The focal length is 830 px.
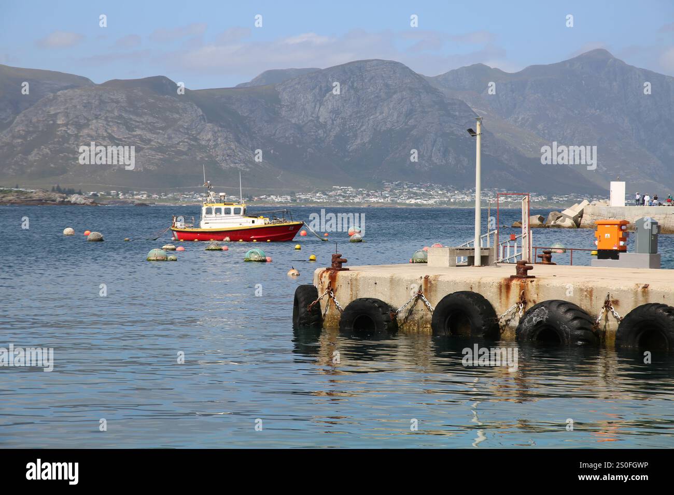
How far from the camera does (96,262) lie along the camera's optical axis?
5831 cm

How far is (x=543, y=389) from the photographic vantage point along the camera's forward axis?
1612 cm

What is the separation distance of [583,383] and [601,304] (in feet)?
13.4

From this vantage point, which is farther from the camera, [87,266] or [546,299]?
[87,266]

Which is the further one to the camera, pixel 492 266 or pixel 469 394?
pixel 492 266

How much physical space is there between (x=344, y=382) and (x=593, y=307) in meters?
7.19

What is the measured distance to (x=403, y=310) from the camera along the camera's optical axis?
23.7m

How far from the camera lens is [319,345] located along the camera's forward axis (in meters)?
22.3

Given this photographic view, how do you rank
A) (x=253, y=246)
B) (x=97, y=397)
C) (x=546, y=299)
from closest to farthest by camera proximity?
(x=97, y=397) → (x=546, y=299) → (x=253, y=246)

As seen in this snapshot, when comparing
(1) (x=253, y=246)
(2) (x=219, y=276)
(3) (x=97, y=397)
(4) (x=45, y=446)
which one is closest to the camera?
(4) (x=45, y=446)

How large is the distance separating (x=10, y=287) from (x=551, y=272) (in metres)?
27.0

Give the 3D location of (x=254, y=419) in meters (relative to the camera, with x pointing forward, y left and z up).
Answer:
(13.64, 1.36, -2.82)

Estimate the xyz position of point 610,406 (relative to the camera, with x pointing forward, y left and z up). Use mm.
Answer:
(14695, -4841, -2813)

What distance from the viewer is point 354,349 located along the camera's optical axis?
21.5 meters

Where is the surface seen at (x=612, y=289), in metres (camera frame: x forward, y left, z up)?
(20.02, -6.64, -1.01)

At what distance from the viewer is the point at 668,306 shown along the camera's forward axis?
62.7 ft

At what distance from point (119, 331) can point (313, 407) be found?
40.4ft

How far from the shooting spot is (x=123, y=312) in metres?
30.2

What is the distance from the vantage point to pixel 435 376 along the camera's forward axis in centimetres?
1772

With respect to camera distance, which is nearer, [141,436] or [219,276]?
[141,436]

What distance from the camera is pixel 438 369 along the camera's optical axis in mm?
18484

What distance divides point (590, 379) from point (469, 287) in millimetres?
5645
